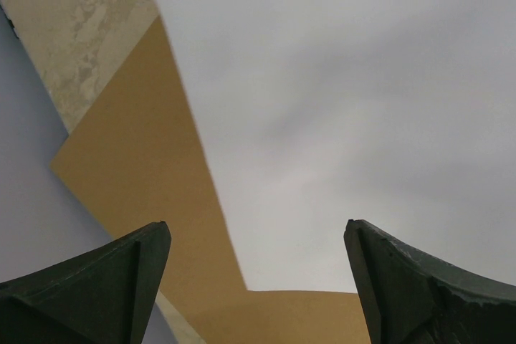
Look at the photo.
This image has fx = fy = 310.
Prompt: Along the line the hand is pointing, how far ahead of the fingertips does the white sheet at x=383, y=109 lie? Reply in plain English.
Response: About 113 millimeters along the axis.

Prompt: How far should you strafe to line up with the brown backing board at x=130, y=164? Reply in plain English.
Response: About 139 millimeters to the left, I think.

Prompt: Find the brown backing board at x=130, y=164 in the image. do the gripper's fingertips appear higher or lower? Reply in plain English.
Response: The gripper's fingertips are lower in the image.

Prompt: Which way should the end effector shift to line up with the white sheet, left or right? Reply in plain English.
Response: My answer: right.

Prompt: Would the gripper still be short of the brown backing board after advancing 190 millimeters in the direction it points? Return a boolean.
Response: False

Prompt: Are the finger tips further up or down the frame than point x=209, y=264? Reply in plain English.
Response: In the frame, the finger tips appear further up.

